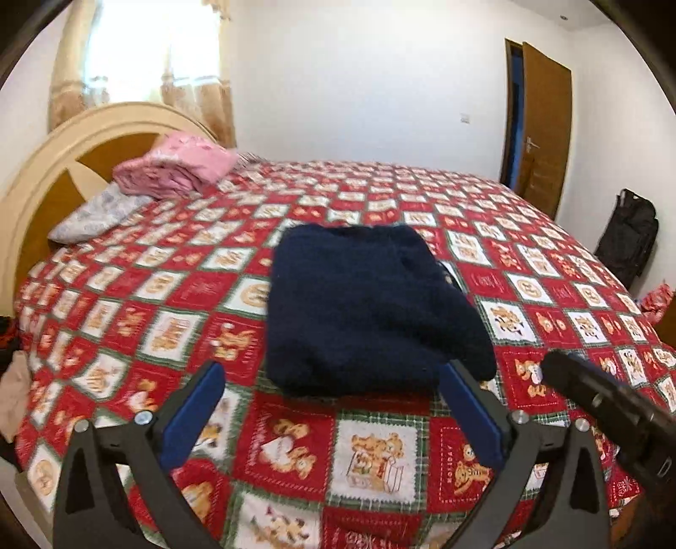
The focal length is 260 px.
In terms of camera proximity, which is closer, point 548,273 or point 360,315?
point 360,315

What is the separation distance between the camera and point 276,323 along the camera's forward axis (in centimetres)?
26.0

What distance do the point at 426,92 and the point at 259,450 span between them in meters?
2.56

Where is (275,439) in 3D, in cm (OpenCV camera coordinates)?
(-4.9, 13.4, 19.7)

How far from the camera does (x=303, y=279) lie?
0.31 meters

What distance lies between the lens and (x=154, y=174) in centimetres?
87.3

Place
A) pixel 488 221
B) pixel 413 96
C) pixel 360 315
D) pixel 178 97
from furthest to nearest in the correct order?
pixel 413 96 → pixel 178 97 → pixel 488 221 → pixel 360 315

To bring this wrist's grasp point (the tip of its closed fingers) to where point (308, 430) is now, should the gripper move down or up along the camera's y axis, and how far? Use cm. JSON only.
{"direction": "down", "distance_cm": 9.3}

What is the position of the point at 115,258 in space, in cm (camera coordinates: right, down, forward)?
(-55.8, -7.5, 49.7)

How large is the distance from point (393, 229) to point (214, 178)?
3.170ft

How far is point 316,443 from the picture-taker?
0.20 m

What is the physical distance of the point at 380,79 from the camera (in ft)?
5.47

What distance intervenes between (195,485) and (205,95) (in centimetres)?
210.5

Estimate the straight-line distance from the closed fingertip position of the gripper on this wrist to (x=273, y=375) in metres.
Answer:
0.11

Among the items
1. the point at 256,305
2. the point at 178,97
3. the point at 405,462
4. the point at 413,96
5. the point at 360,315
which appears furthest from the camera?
the point at 413,96

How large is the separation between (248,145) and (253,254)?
2045 mm

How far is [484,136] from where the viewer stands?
1835mm

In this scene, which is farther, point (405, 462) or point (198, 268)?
point (198, 268)

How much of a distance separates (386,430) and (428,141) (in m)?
2.42

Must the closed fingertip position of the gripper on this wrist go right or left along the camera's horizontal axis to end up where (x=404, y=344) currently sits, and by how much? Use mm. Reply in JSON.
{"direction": "right", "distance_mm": 71}

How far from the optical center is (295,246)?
381 mm

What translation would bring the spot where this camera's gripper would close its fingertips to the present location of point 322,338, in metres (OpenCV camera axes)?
(-0.008, 0.014, 0.114)

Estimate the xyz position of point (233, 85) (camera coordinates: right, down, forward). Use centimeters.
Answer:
(-87.6, -181.0, 166.3)

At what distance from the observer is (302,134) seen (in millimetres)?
1976

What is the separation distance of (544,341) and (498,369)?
0.12 m

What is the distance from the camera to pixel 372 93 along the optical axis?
175.2cm
